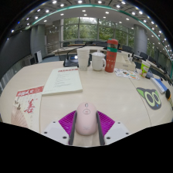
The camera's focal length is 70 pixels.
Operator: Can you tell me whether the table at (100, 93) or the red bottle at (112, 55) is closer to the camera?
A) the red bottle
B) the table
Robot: B
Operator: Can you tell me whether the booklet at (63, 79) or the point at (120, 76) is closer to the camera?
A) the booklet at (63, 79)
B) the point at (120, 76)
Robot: A
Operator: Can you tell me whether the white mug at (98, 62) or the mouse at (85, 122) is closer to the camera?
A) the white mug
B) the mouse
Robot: B
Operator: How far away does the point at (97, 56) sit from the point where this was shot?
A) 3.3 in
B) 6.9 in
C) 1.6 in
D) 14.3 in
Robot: D
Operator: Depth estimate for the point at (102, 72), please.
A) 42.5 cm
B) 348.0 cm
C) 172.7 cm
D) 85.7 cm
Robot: A
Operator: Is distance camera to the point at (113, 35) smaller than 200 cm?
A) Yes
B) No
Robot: B
